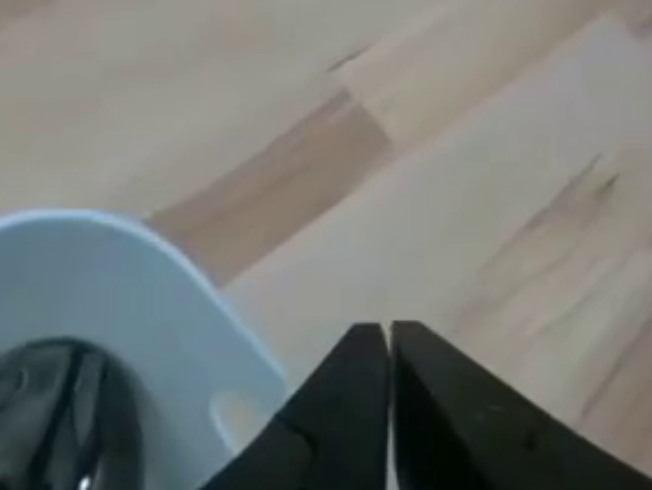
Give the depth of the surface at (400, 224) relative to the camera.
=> 0.240 m
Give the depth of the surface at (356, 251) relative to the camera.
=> 0.230 m
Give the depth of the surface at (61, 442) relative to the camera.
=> 0.165 m
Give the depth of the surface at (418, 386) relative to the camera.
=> 0.085 m
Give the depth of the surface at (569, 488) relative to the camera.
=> 0.061 m
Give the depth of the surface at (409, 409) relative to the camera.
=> 0.089 m
